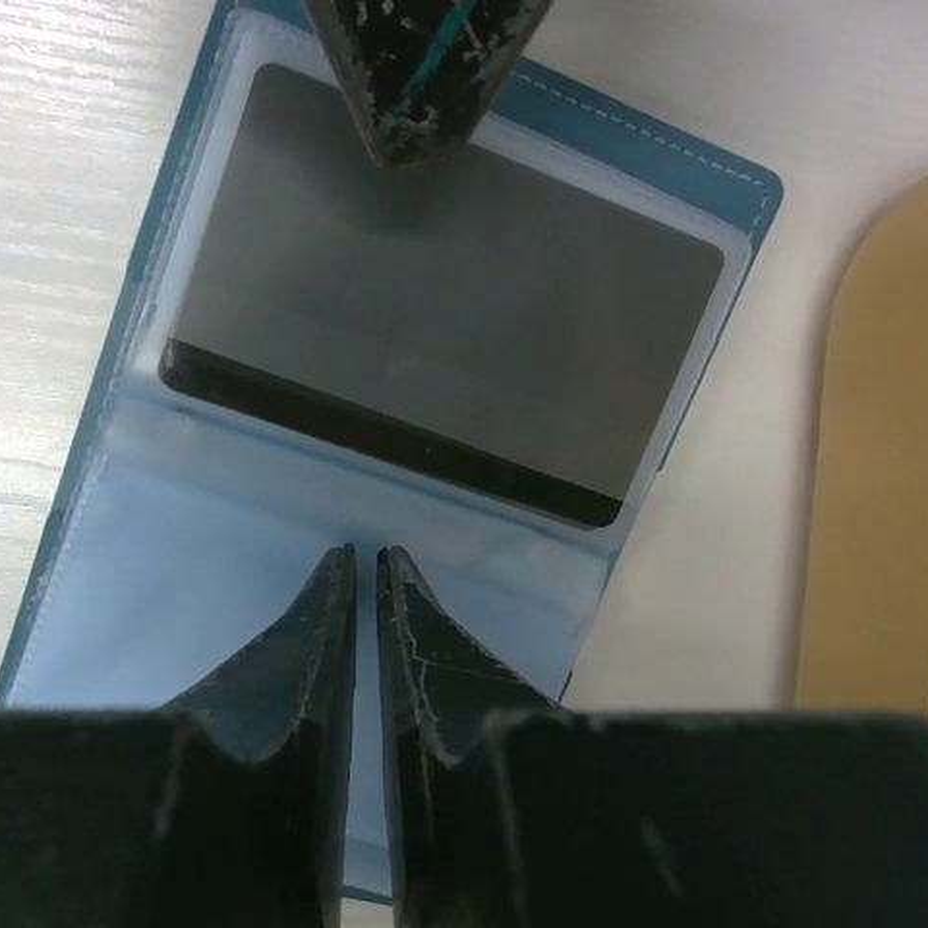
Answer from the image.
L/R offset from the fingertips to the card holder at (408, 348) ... Right 0.008 meters.
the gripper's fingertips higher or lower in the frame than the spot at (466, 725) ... Higher.
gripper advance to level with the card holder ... 0.026 meters.
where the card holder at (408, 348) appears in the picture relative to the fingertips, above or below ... Above.
